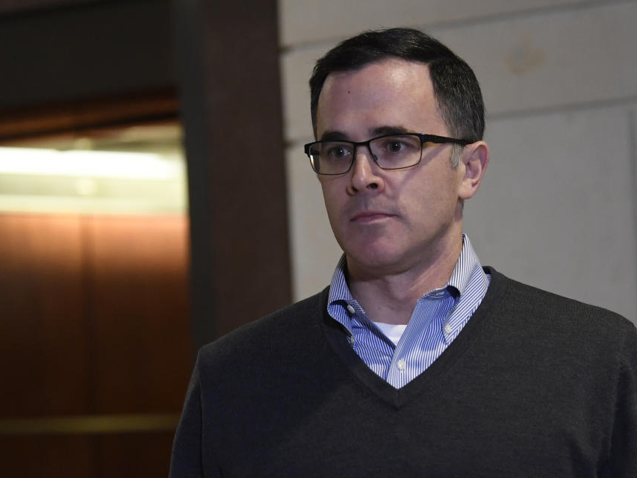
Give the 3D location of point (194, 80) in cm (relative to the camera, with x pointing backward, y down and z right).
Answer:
(-615, -57, -45)

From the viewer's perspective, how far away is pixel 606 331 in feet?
9.82

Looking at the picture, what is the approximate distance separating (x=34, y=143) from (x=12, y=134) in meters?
0.45

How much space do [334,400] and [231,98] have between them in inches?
126

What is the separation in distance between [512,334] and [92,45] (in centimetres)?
383

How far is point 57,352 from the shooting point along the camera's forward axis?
9196mm

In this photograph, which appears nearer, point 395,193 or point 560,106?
point 395,193

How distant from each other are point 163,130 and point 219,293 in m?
1.85

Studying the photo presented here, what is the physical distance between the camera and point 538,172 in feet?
17.7

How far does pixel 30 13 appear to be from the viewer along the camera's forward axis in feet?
21.8

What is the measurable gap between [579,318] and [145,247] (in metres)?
6.75

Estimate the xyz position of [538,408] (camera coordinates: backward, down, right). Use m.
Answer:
(-2.83, 0.28, 0.37)

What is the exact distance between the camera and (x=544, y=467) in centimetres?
275

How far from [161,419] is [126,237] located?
1035 mm

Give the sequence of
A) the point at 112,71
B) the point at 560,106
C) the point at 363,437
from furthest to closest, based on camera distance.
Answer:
the point at 112,71 → the point at 560,106 → the point at 363,437

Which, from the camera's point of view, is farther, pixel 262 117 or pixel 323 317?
pixel 262 117

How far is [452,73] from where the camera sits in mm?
3345

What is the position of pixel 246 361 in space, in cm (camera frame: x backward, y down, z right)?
(-320, 23, -13)

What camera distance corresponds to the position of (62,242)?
368 inches

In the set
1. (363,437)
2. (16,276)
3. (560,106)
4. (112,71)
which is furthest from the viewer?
(16,276)

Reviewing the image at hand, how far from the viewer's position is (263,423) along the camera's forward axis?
3.02 metres

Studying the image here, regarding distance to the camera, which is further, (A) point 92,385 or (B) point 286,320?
(A) point 92,385

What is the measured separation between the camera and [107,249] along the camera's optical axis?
31.1 feet
